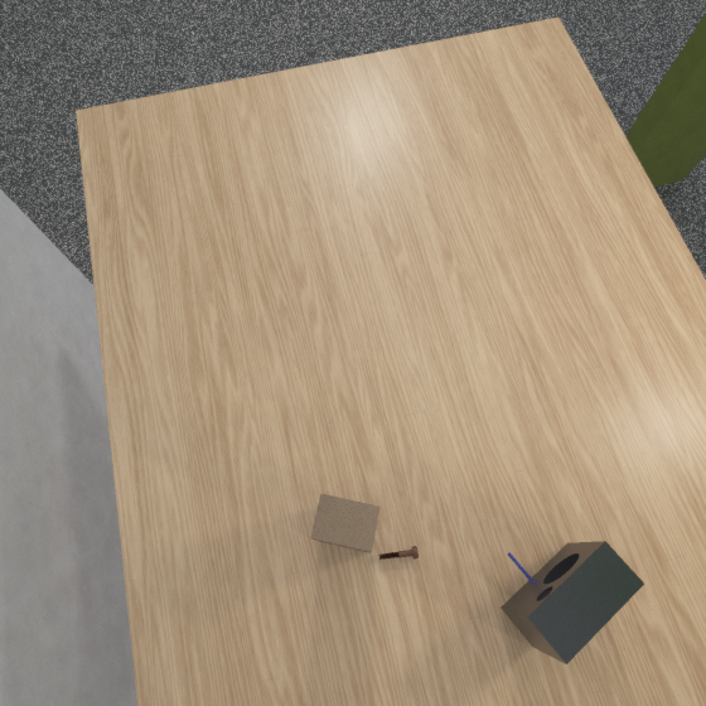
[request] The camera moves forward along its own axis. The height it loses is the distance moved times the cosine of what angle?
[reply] Approx. 21 degrees.
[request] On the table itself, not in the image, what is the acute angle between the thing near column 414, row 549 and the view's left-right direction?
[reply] Approx. 7 degrees.
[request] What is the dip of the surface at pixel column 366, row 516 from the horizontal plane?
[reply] Approx. 0 degrees.
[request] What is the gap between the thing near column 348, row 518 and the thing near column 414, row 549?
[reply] Approx. 0.014 m.
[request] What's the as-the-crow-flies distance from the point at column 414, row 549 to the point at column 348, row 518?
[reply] Approx. 0.150 m.
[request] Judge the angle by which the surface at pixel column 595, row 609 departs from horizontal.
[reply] Approx. 0 degrees.
